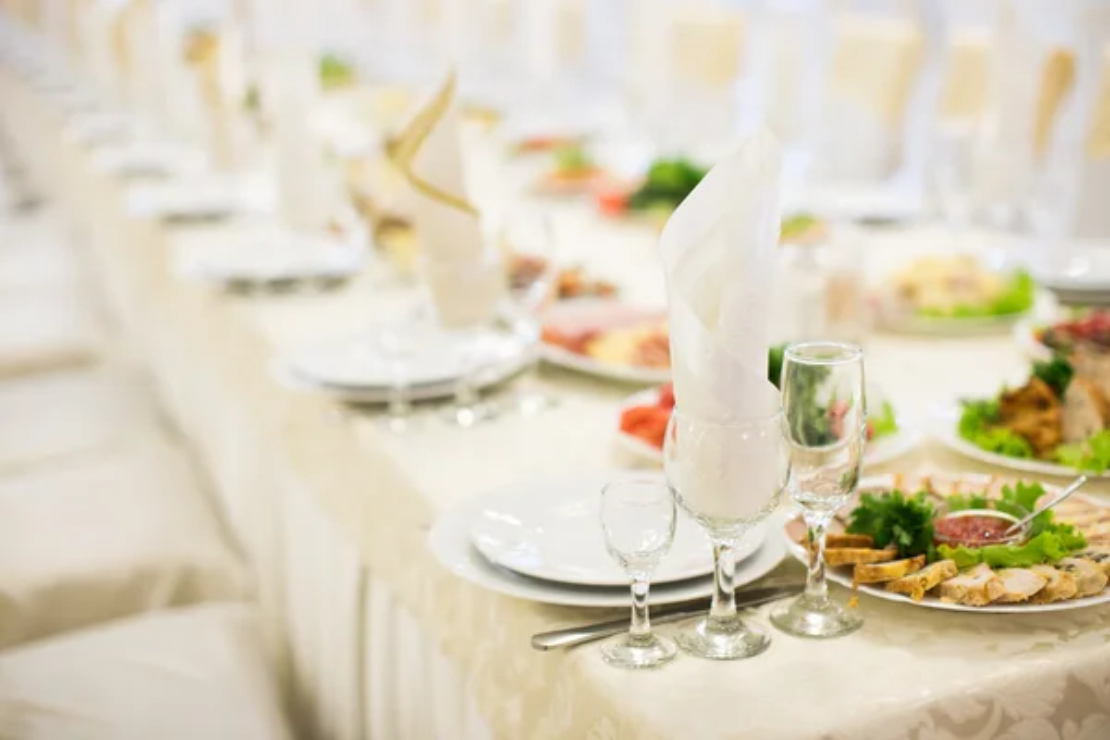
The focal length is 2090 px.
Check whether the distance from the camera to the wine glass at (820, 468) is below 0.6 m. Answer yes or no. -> No
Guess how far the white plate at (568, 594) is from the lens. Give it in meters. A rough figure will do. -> Close to 1.4 m.
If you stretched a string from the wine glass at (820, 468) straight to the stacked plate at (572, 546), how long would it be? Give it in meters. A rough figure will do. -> It's about 0.2 m.
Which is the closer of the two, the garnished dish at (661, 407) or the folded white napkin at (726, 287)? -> The folded white napkin is closer to the camera.
